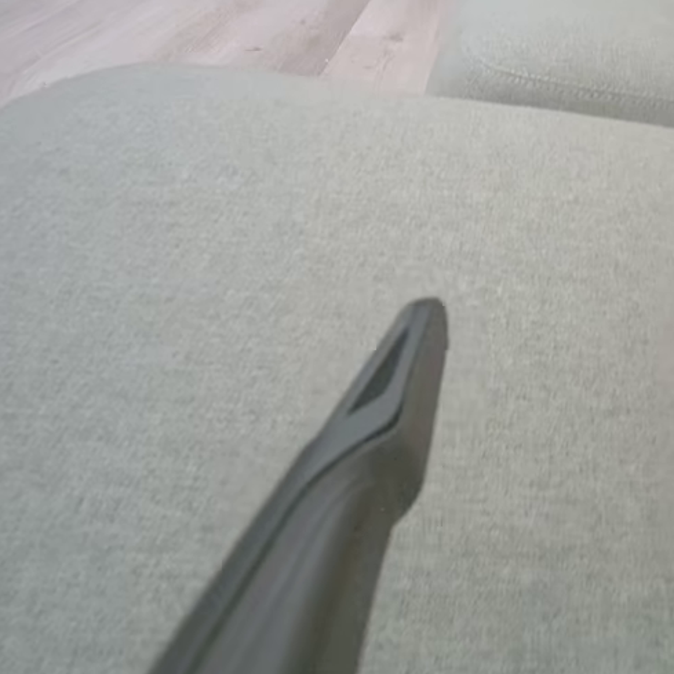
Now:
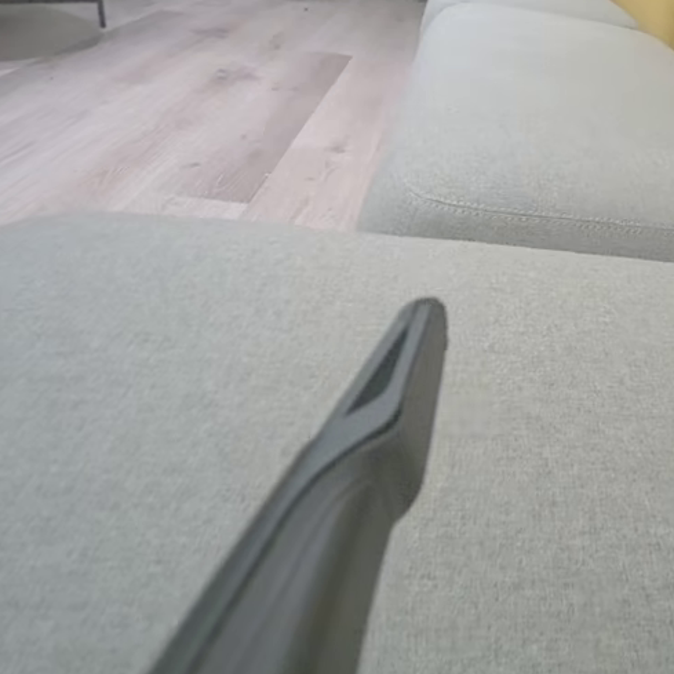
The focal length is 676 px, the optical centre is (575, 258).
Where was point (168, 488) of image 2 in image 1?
[263, 305]
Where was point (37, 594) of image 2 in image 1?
[143, 390]
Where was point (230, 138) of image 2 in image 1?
[290, 24]
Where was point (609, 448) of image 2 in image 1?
out of view
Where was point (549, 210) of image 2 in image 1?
[622, 86]
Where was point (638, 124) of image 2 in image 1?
out of view
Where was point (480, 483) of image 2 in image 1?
[569, 320]
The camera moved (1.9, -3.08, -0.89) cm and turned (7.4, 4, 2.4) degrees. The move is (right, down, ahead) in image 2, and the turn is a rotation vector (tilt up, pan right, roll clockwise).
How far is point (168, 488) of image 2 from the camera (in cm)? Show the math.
Same point in image 1: (263, 305)
Lens distortion: too large to triangulate
Depth ≈ 24.3 cm
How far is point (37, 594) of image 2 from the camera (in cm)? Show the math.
Same point in image 1: (143, 390)
Lens distortion: too large to triangulate
Depth ≈ 20.2 cm
